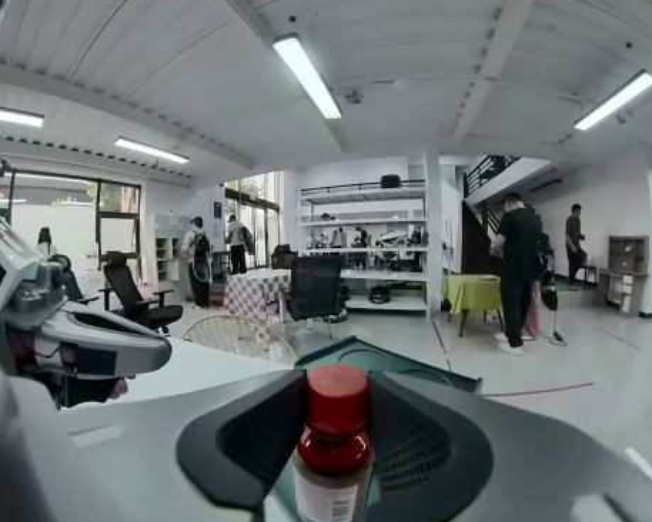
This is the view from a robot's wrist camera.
**Question:** The surface at <163, 330> or the surface at <428, 234>, which one's closer?
**Answer:** the surface at <163, 330>

**Question:** distance the surface at <415, 350> and the surface at <527, 251>
**Answer:** about 1.46 m

**Question:** Now find how far the surface at <428, 234> is from the surface at <361, 311>.
**Answer:** about 1.64 m

**Question:** How far is the surface at <327, 271> from me, looking through this camera?
**Answer:** about 1.97 m

**Question:** Could you estimate how far the surface at <415, 350> is from the camera?
**Answer:** about 2.00 m

**Question:** Estimate how far from the lens the surface at <213, 216> is.
**Answer:** about 5.38 m

**Question:** Tell me which of the surface at <361, 311> and the surface at <527, 251> sits nearer to the lens.
**Answer:** the surface at <527, 251>

**Question:** How far would I have to move to get from the surface at <327, 271> to the surface at <213, 216> in a straight line?
**Answer:** about 4.74 m

